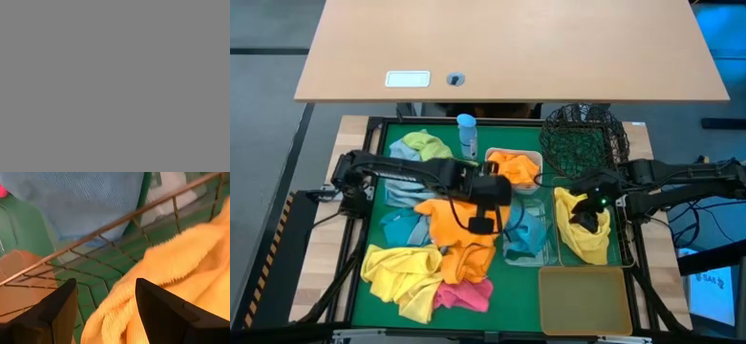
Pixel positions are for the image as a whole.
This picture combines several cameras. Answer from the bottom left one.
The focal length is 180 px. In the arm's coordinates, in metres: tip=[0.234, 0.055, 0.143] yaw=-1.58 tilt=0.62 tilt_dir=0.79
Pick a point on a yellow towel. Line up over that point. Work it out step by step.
Yellow towel: pixel (189, 276)
Going straight down, the gripper lands at: (147, 277)
Offset right in the image ≈ 0.047 m
Offset up in the image ≈ 0.005 m
Image right, in the arm's axes = (cos(yaw), sin(yaw)) = (cos(-1.58), sin(-1.58)) = (-0.009, -1.000)
Image up, in the arm's axes = (-sin(yaw), cos(yaw)) = (1.000, -0.009)
Move = offset right × image right + offset up × image up = 0.047 × (-0.009, -1.000) + 0.005 × (1.000, -0.009) = (0.005, -0.047) m
Target = tip + move = (0.234, 0.055) + (0.005, -0.047) = (0.239, 0.008) m
Length of the move = √(0.005² + (-0.047)²) = 0.047 m
Lined up to begin with (within 0.02 m)? 0.047 ≥ 0.02, so no
